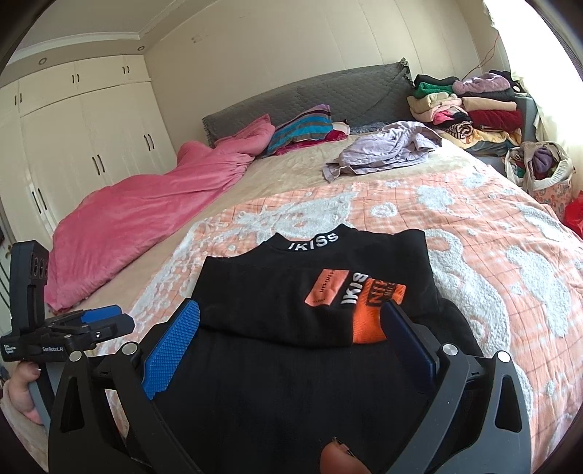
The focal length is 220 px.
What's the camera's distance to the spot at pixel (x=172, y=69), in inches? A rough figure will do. The camera is 76 in from the spot at pixel (x=172, y=69).
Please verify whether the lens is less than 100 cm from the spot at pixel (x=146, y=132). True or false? false
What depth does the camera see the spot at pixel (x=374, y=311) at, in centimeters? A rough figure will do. 24 cm or so.
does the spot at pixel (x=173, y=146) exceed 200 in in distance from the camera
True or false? false
